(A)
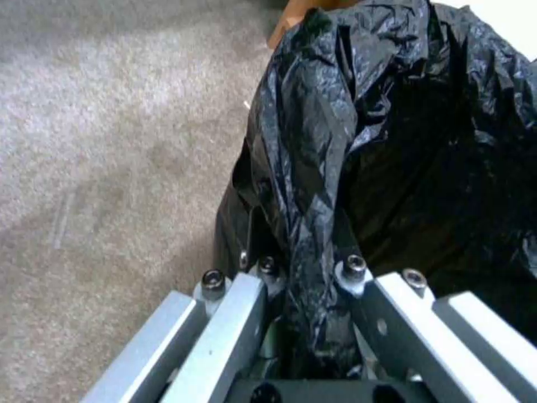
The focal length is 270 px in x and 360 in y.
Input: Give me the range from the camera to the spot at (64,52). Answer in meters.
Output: Roughly 0.366 m from the viewpoint.
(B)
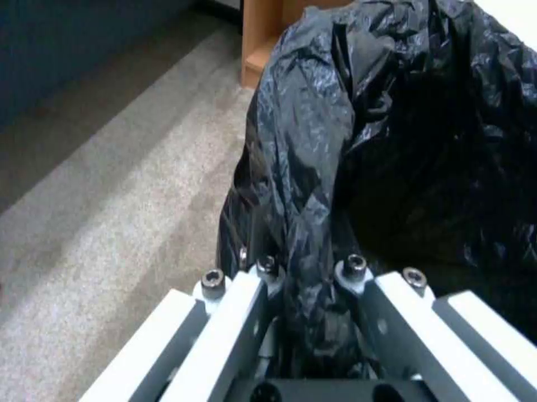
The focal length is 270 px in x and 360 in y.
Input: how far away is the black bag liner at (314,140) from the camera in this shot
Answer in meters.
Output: 0.112 m, roughly.
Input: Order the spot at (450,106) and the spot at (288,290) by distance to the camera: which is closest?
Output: The spot at (288,290).
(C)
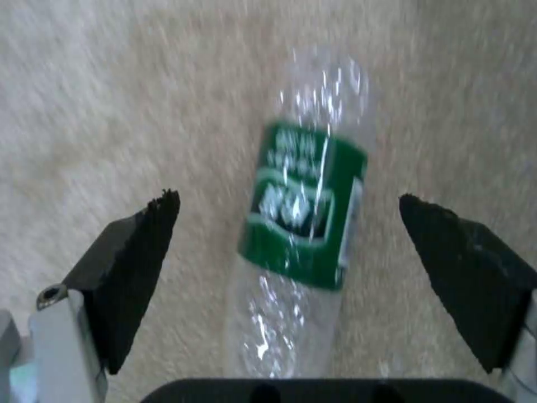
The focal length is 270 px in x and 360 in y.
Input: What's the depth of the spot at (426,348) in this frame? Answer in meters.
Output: It's 0.178 m away.
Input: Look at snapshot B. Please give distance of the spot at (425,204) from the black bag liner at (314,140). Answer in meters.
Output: approx 0.138 m
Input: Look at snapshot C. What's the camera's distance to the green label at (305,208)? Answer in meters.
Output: I'd estimate 0.131 m.
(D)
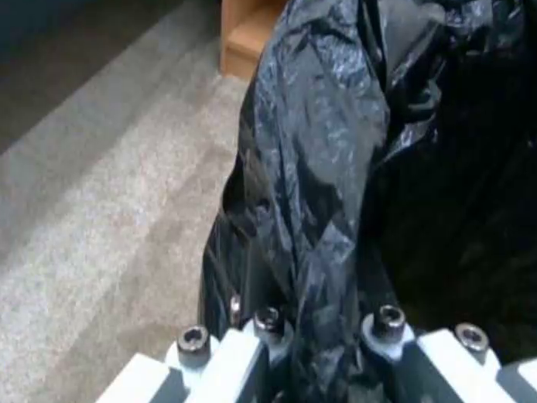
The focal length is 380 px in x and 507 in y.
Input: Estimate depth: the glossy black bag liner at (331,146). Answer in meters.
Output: It's about 0.113 m away.
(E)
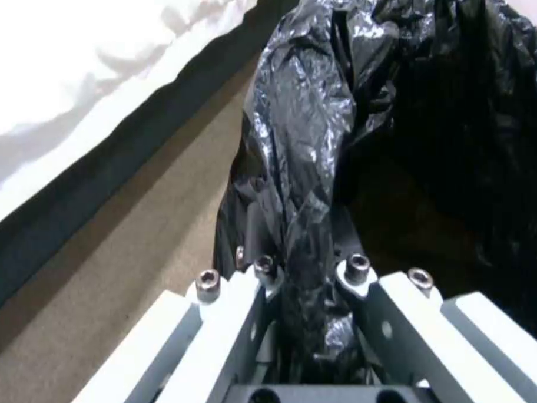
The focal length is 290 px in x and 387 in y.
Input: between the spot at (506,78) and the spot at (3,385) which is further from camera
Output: I think the spot at (3,385).
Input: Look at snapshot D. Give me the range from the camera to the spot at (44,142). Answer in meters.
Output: The depth is 0.685 m.
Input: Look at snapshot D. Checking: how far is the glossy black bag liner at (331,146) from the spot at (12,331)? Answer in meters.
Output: About 0.523 m apart.
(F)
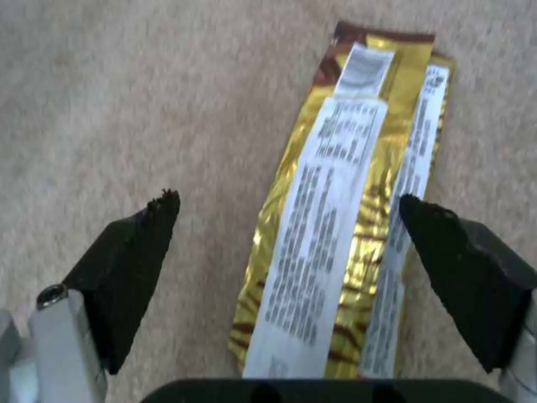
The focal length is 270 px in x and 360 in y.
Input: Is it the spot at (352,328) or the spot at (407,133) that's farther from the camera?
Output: The spot at (407,133) is farther.
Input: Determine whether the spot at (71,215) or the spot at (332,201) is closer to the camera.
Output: That's the spot at (332,201).
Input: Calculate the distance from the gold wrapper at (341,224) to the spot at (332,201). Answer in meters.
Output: 0.010 m
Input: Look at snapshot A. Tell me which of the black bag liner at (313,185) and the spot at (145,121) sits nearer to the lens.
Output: The black bag liner at (313,185) is closer.
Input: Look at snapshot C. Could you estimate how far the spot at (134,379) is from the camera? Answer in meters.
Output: Somewhere near 0.181 m.
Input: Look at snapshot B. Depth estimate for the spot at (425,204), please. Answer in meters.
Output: Maybe 0.205 m.
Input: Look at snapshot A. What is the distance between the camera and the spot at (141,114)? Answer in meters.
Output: About 0.397 m.
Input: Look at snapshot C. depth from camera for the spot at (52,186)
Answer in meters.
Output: Around 0.196 m.
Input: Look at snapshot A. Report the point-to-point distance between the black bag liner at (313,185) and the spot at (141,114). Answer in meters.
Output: Just about 0.367 m.
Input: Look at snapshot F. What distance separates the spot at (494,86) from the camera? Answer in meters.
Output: Roughly 0.168 m.
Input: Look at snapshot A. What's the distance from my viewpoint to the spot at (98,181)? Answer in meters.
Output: The spot at (98,181) sits about 0.330 m away.
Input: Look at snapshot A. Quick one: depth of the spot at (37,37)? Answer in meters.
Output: Roughly 0.354 m from the viewpoint.
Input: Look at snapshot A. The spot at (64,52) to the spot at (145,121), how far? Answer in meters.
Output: That's roughly 0.120 m.
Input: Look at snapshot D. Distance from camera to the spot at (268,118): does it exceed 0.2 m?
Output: No.
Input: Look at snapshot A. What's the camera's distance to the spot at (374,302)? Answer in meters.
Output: Its depth is about 0.090 m.
